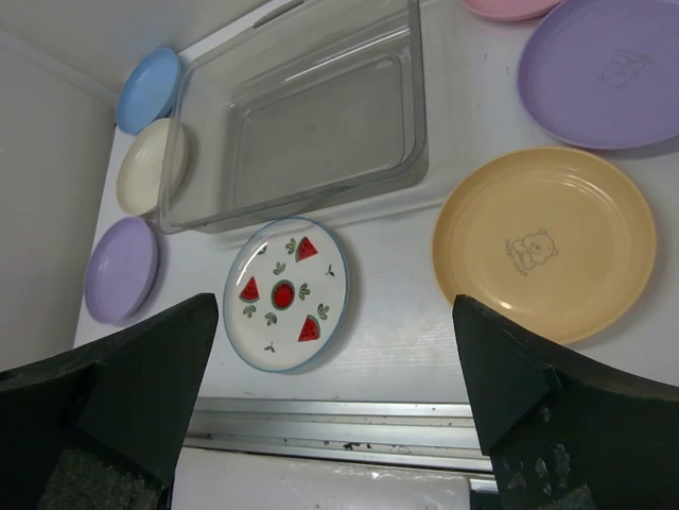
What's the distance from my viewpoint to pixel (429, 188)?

Somewhere near 49.8 centimeters.

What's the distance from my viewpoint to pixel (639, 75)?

Somewhere near 41.1 centimeters.

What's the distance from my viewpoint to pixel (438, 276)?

Somewhere near 43.8 centimeters.

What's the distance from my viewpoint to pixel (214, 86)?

Somewhere near 71.2 centimeters.

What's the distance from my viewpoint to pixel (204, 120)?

Somewhere near 70.6 centimeters.

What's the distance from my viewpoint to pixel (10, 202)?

Somewhere near 79.7 centimeters.

